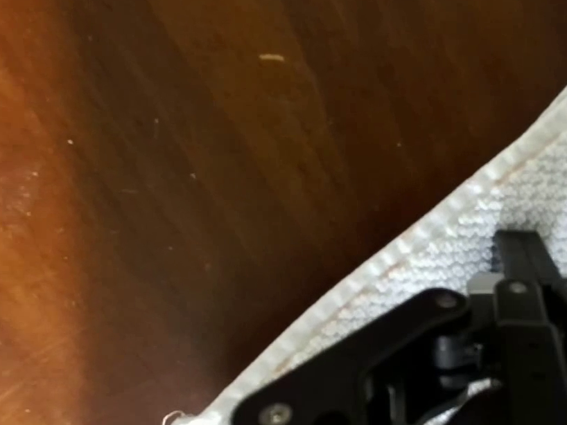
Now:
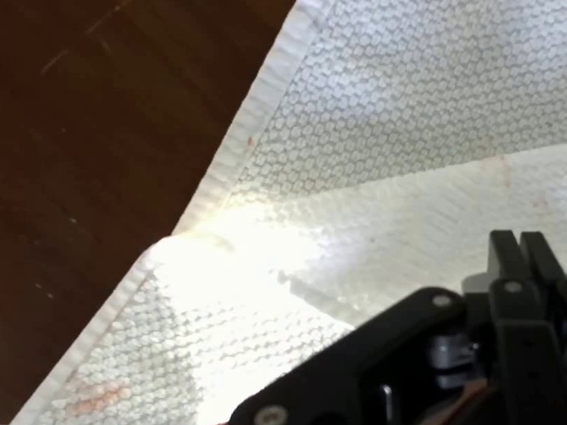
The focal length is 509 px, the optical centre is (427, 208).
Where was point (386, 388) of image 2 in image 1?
on the gripper
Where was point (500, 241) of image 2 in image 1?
on the gripper
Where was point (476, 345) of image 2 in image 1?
on the gripper
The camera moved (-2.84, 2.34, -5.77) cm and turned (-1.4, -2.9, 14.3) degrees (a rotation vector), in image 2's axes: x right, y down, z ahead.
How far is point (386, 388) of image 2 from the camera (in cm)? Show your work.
Match in image 1: it moves with the camera, so can't triangulate
Depth ≈ 10.0 cm
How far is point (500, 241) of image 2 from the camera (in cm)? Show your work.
Match in image 1: it moves with the camera, so can't triangulate
Depth ≈ 15.9 cm
